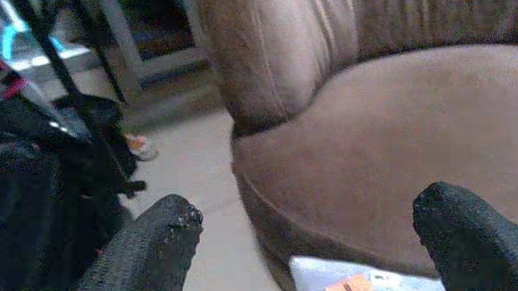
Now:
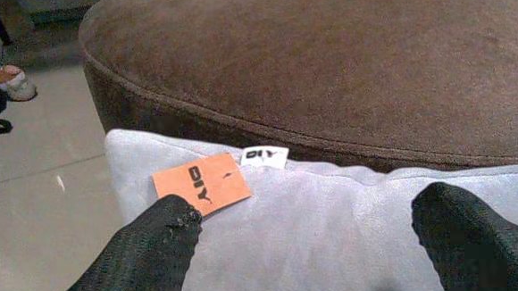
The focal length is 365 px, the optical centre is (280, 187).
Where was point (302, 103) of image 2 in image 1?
[402, 242]
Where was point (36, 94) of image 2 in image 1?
[157, 153]
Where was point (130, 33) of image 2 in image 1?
[285, 179]
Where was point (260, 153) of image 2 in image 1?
[382, 276]
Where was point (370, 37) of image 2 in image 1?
hidden
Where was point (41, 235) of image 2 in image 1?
[187, 274]
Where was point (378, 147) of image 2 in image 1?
hidden
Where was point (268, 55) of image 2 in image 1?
[378, 208]
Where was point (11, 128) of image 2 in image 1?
[147, 186]
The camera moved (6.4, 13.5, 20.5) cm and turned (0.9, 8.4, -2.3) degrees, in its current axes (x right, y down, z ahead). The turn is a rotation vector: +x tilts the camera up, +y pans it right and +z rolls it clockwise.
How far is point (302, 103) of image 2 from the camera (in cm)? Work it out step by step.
Match in image 1: (402, 242)
Lens distortion: small
Corrected for the turn = (402, 242) rotated by (-0.9, -8.4, 2.3) degrees = (343, 249)
Parallax in y = 249 - 103 = 146 px
Pixels from centre = 249 - 187 = 62 px
Depth = (focal length · move down - pixels from centre · move ahead) / parallax = (365 · 13.5 - 62 · 20.5) / 146 = (4927.5 - 1271) / 146 = 3656.5 / 146 = 25.0 cm
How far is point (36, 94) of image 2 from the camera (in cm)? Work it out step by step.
Match in image 1: (157, 153)
Lens distortion: small
Corrected for the turn = (157, 153) rotated by (-0.9, -8.4, 2.3) degrees = (96, 150)
Parallax in x = 96 - 36 = 60 px
Pixels from centre = 96 - 280 = -184 px
Depth = (focal length · move right - pixels from centre · move ahead) / parallax = (365 · 6.4 - (-184) · 20.5) / 60 = (2336 - (-3772)) / 60 = 6108 / 60 = 101.8 cm
